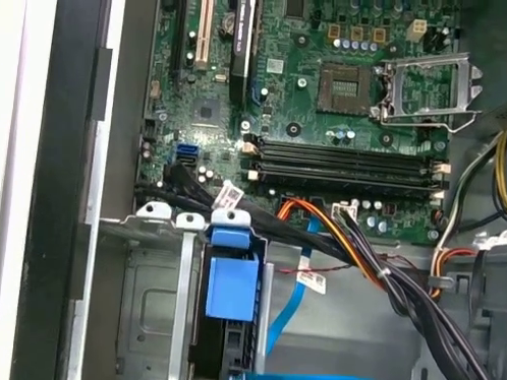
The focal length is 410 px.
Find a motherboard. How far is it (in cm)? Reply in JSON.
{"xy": [273, 96], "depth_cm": 32.6}
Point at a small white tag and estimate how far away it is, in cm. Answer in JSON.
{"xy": [312, 279], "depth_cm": 27.4}
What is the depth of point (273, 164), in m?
0.318
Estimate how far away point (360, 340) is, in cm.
33.2
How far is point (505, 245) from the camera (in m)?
0.242
